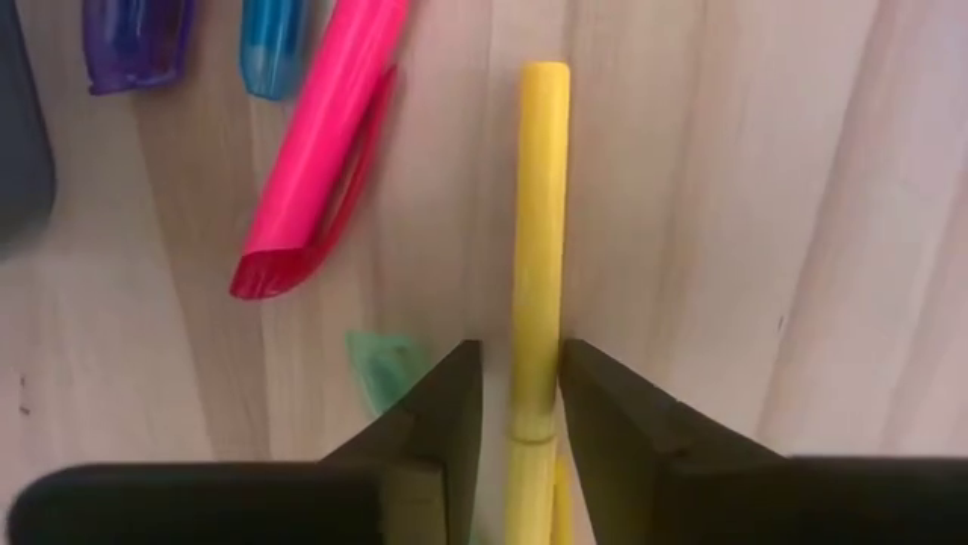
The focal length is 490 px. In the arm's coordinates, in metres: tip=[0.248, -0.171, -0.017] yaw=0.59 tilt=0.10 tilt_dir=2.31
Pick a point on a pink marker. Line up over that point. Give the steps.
Pink marker: pixel (327, 137)
Spot straight below the gripper: (527, 359)
Gap right in the image ≈ -0.038 m
Gap up in the image ≈ 0.047 m
Image right, in the arm's axes = (cos(yaw), sin(yaw)) = (cos(0.59), sin(0.59)) = (0.831, 0.556)
Image up, in the arm's axes = (-sin(yaw), cos(yaw)) = (-0.556, 0.831)
Move = gap right × image right + gap up × image up = -0.038 × (0.831, 0.556) + 0.047 × (-0.556, 0.831) = (-0.058, 0.018) m
Goal = tip + move = (0.248, -0.171) + (-0.058, 0.018) = (0.190, -0.153) m
Distance to move = √((-0.058)² + 0.018²) = 0.061 m
Lined up before moving (within 0.02 m)? 0.061 ≥ 0.02, so no
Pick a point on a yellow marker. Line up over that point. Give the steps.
Yellow marker: pixel (539, 241)
Spot straight below the gripper: (527, 359)
Gap right in the image ≈ 0.000 m
Gap up in the image ≈ 0.027 m
Image right, in the arm's axes = (cos(yaw), sin(yaw)) = (cos(0.59), sin(0.59)) = (0.831, 0.556)
Image up, in the arm's axes = (-sin(yaw), cos(yaw)) = (-0.556, 0.831)
Move = gap right × image right + gap up × image up = 0.000 × (0.831, 0.556) + 0.027 × (-0.556, 0.831) = (-0.015, 0.022) m
Goal = tip + move = (0.248, -0.171) + (-0.015, 0.022) = (0.233, -0.149) m
Distance to move = √((-0.015)² + 0.022²) = 0.027 m
Lined up before moving (within 0.02 m)? 0.027 ≥ 0.02, so no
